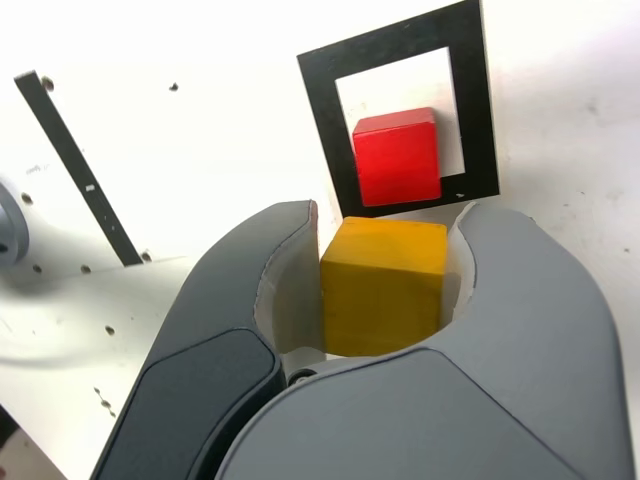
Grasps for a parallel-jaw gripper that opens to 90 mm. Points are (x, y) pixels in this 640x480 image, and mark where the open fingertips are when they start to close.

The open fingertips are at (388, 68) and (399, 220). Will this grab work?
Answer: Yes

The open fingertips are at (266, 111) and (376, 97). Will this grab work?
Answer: No

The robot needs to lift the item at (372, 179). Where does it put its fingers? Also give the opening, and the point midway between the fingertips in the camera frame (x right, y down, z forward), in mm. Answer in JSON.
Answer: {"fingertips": [[343, 158], [455, 141]], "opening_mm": 63, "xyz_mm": [46, -51, 223]}

